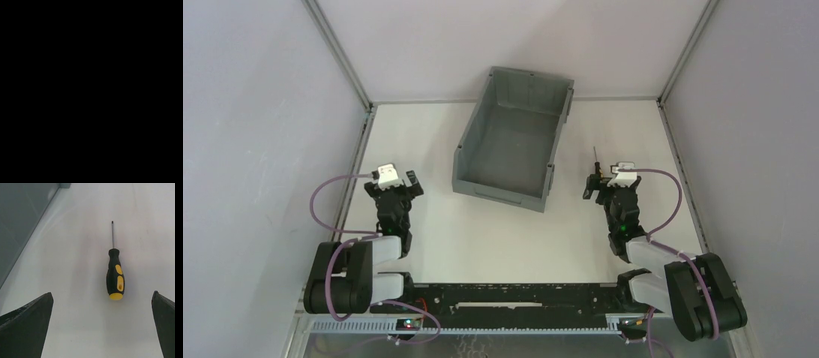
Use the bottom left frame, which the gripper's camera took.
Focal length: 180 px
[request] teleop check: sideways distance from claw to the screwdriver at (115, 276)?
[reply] It's 0.7in to the right.
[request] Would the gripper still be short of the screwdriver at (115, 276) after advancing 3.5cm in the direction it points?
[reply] Yes
